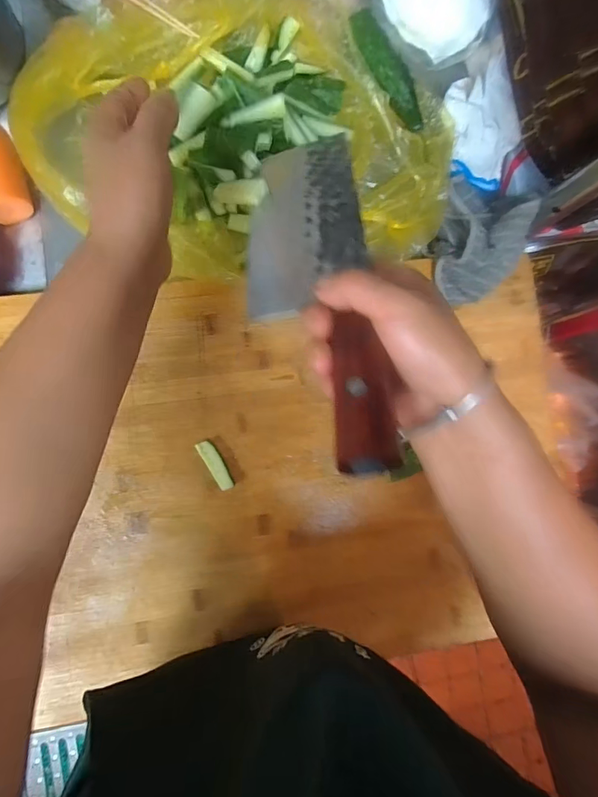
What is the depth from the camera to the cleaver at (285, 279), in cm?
28.5
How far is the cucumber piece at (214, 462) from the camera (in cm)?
40.2
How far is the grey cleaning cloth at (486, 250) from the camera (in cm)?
42.8
